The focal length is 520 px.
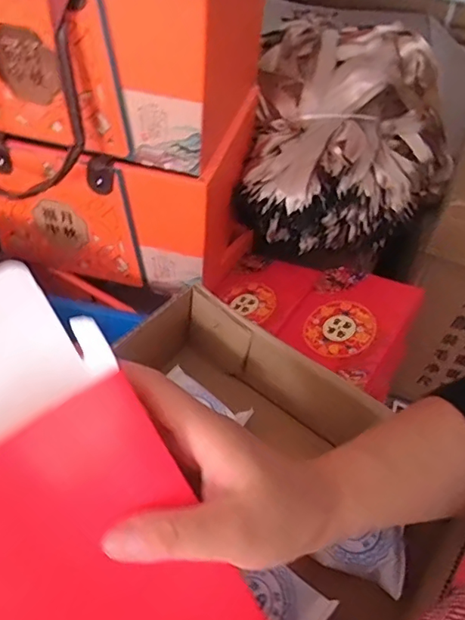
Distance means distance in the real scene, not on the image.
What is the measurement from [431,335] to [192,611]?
75.5 cm

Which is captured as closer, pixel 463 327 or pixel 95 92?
pixel 95 92

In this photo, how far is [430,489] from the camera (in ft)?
0.924

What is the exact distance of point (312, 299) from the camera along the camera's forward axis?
688 millimetres

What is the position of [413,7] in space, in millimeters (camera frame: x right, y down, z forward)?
(366, -611, 1090)

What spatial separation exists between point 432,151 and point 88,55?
1.686 ft

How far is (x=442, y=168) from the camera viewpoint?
846mm

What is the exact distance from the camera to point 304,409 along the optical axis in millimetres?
482

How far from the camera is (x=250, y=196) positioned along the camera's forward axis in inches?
26.75

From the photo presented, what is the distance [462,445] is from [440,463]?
2.0cm

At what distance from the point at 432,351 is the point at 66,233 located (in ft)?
2.114

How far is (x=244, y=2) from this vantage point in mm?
628

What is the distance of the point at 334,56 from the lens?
704 mm

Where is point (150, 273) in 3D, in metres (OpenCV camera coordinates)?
(-0.103, -0.046, 0.657)

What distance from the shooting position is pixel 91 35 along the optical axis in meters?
0.471

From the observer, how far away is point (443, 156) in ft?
2.680

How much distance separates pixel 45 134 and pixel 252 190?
0.832ft

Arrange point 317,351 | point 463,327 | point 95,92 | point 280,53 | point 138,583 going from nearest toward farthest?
point 138,583
point 95,92
point 317,351
point 280,53
point 463,327

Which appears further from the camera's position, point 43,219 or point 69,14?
point 43,219

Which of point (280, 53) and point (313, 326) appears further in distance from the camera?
point (280, 53)

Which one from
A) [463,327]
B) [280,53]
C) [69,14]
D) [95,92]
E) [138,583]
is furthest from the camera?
[463,327]

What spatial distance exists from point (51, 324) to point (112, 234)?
40.6cm

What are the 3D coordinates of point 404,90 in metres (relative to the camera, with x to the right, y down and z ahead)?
(0.227, -0.289, 0.706)
